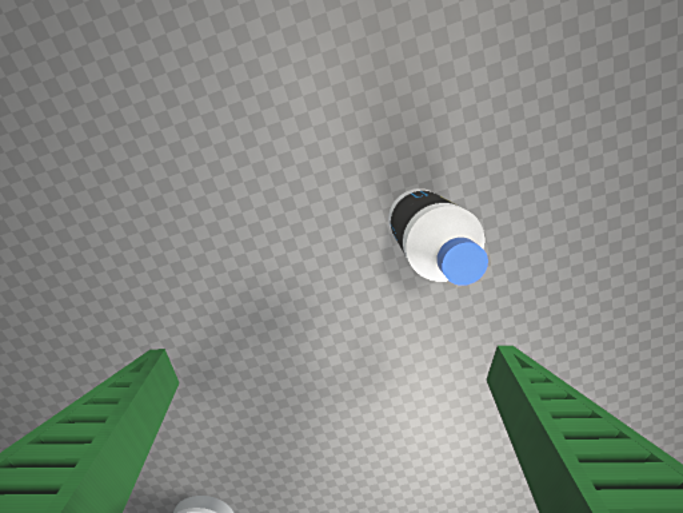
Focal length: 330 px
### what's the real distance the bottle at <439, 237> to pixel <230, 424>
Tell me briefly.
About 0.378 m.

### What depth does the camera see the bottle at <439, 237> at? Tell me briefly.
Roughly 0.236 m from the viewpoint.

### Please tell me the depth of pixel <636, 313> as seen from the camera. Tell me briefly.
Looks like 0.392 m.

